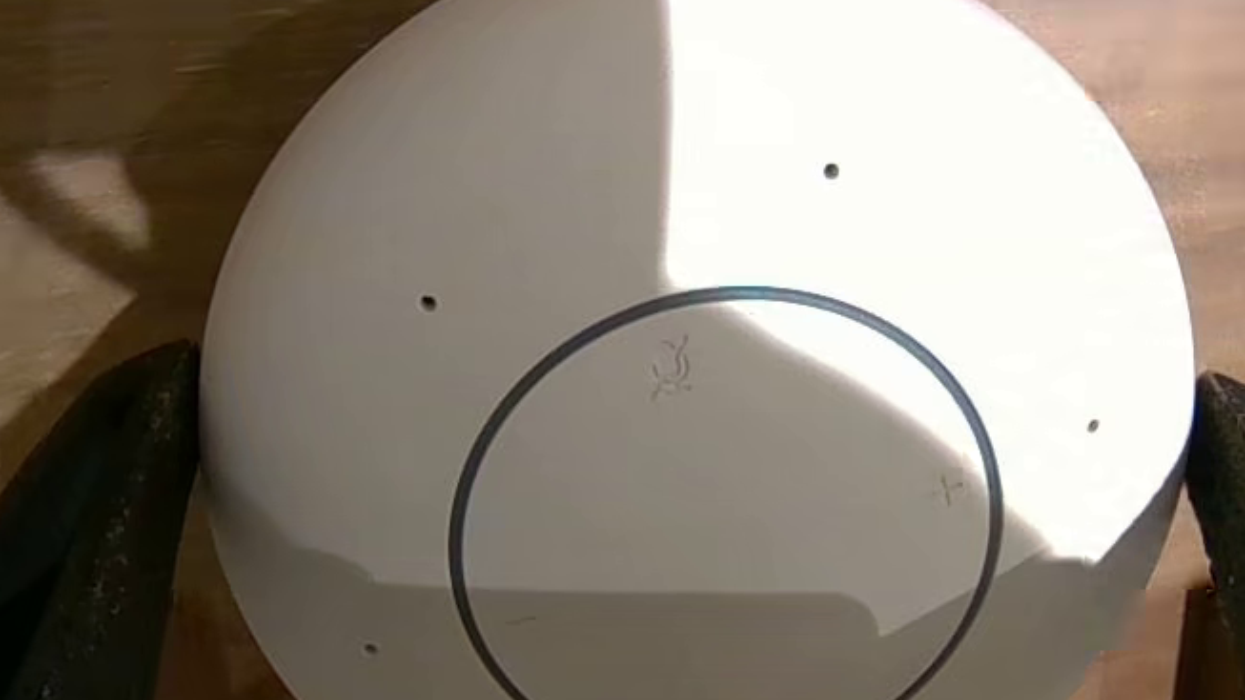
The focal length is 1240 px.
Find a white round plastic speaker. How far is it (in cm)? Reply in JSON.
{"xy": [694, 390], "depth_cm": 10.8}
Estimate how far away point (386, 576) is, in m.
0.116
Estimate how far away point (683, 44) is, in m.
0.102
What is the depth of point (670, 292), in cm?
10.5
